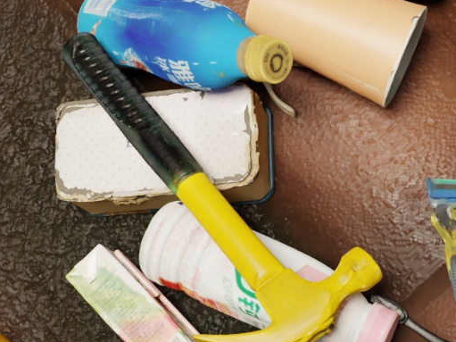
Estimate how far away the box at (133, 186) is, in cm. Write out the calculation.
Edges: (54, 160), (272, 141)
Physical span ≈ 17.6 cm
Span in pixels = √((272 - 54)² + (160 - 141)²) = 219 px
Focal length ≈ 820 px
Distance = focal length · physical span / span in pixels = 820 · 17.6 / 219 = 65.9 cm
